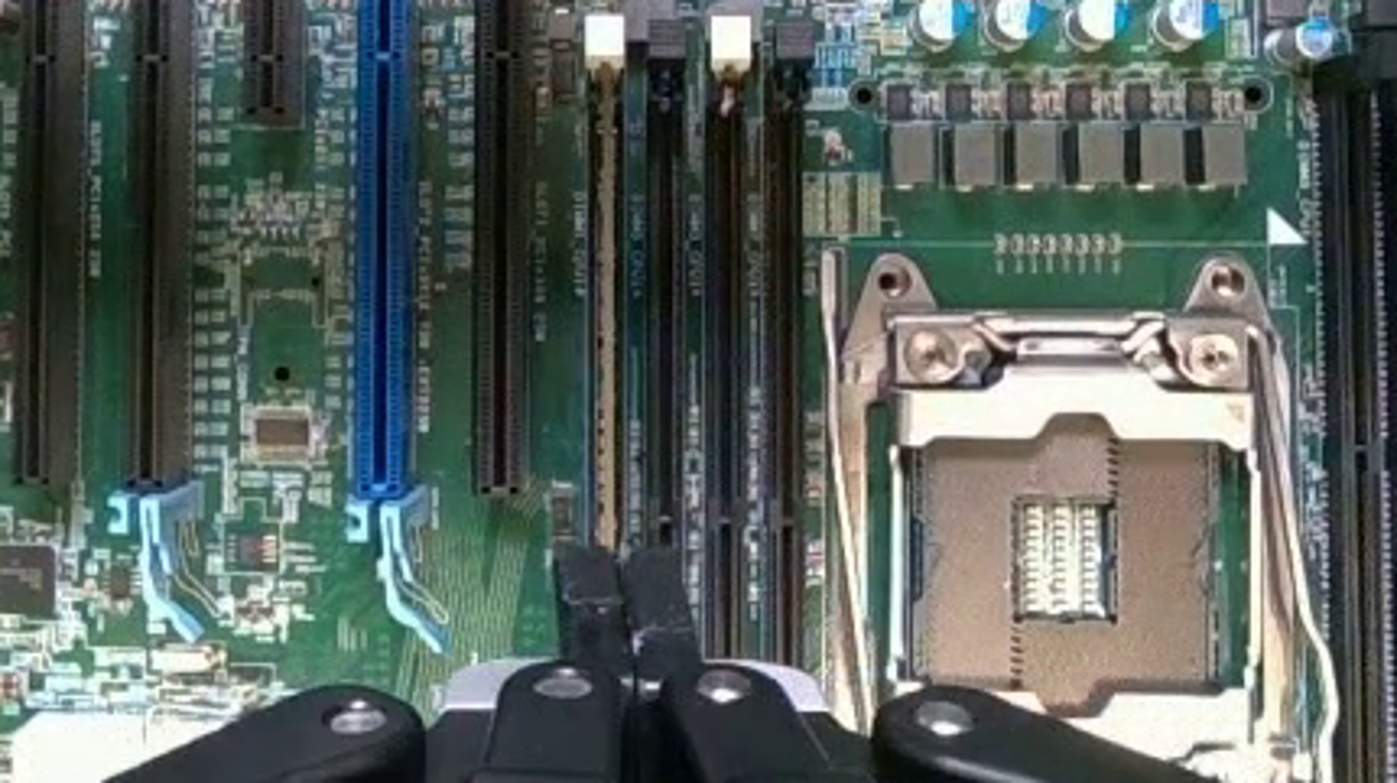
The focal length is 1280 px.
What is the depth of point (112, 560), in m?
0.230
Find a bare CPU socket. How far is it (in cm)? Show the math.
Position in the image: (1070, 508)
Endpoints: (890, 521), (1290, 525)
Size in pixels = sqrt((1290 - 890)**2 + (525 - 521)**2) = 400 px
Actual size ~ 6.7 cm
Distance from the camera = focal length * actual size / size in pixels = 1280 * 6.7 / 400 = 21.4 cm
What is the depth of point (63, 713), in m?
0.226
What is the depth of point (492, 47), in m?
0.221
